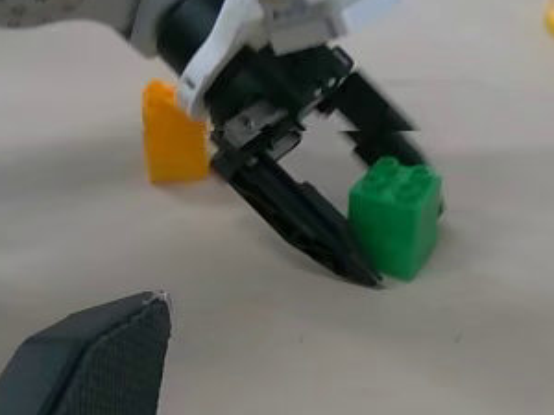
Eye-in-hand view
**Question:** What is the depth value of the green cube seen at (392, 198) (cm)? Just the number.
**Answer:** 28.7

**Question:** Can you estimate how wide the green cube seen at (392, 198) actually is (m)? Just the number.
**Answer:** 0.035

